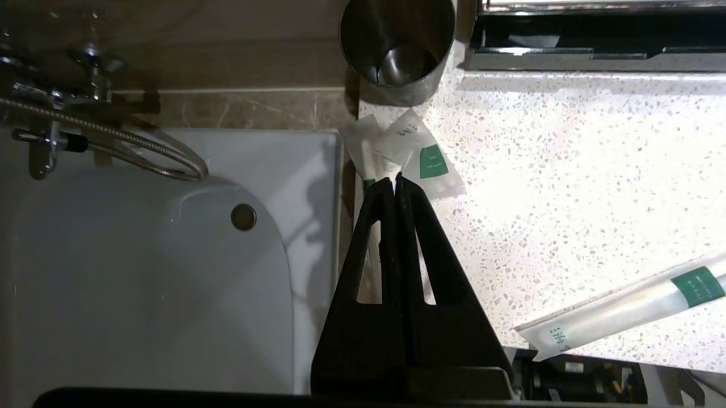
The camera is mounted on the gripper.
### How long would a straight line from the green label seen at 697,287 to the dark round cup seen at 397,45 be?
[A] 33 centimeters
[B] 107 centimeters
[C] 194 centimeters
[D] 60 centimeters
[A]

### Is point 493,247 in excess of 80 centimeters from the lens?
[A] No
[B] Yes
[A]

### For this photo, is point 152,34 or the dark round cup seen at 397,45 closer to the camera?
[A] the dark round cup seen at 397,45
[B] point 152,34
[A]

